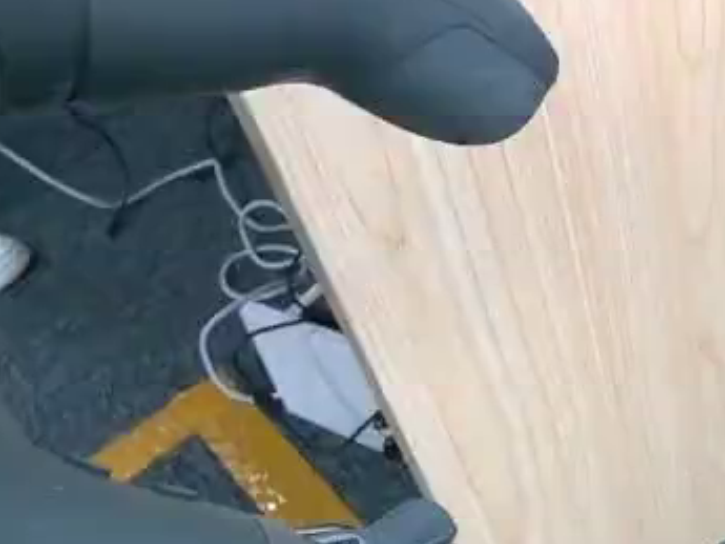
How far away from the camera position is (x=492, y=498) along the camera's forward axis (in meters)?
0.453

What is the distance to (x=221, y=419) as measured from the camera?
100.5cm

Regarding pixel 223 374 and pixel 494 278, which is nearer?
pixel 494 278

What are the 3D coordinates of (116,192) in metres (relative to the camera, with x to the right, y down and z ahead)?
(-0.327, -0.107, 1.356)

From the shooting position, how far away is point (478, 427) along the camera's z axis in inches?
16.65

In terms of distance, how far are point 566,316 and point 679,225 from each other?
78 millimetres

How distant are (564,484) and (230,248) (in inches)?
30.96

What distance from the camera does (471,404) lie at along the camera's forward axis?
1.357 ft

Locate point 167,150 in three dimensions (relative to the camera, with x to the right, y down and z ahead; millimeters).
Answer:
(-270, -173, 1405)

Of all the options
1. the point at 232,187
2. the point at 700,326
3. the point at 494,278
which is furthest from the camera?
the point at 232,187

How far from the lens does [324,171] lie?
1.055 ft

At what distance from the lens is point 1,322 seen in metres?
1.220

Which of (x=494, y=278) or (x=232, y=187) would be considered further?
(x=232, y=187)

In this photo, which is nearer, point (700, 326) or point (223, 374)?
point (700, 326)

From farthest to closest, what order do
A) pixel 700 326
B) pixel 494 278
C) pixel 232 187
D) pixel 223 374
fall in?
1. pixel 232 187
2. pixel 223 374
3. pixel 700 326
4. pixel 494 278

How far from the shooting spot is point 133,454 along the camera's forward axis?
1002 millimetres

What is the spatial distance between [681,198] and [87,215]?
1.037m

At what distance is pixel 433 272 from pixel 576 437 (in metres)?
0.160

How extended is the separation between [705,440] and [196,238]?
2.693 feet

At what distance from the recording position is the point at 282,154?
311 mm

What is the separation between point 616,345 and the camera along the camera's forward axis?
1.486 ft

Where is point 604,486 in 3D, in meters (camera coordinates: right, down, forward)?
(0.140, 0.125, 0.507)

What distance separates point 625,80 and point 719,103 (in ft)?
0.233
